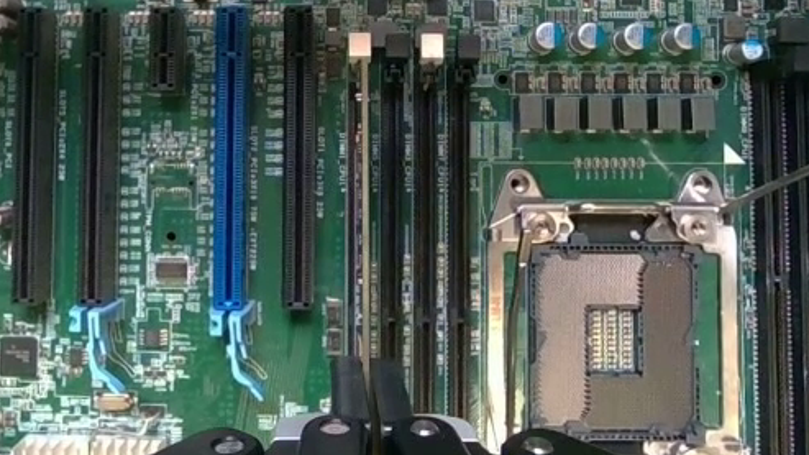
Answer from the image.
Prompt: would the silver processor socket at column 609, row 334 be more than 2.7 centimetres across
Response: Yes.

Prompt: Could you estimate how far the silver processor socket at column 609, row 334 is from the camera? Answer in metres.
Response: 0.195

